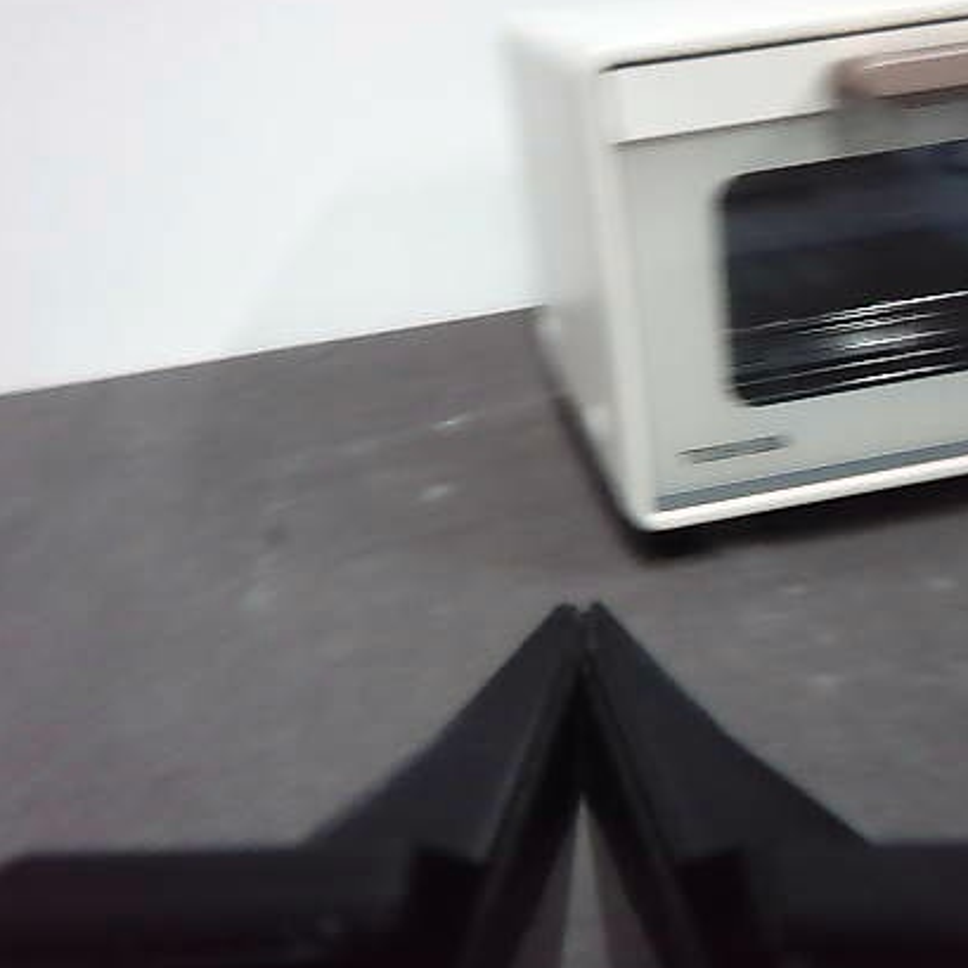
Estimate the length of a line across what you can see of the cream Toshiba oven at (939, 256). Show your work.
Actual span ≈ 18.2 cm
Edges: (913, 1), (962, 472)
Apparent span = √((962 − 913)² + (472 − 1)²) = 474 px
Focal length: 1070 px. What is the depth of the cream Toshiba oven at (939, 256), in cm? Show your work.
Distance = focal length × actual span / apparent span = 1070 × 18.2 / 474 = 41.1 cm
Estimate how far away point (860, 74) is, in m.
0.34
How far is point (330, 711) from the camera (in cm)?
37.8
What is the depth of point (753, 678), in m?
0.37
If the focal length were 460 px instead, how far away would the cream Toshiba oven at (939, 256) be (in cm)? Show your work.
Distance = focal length × actual span / apparent span = 460 × 18.2 / 474 = 17.7 cm
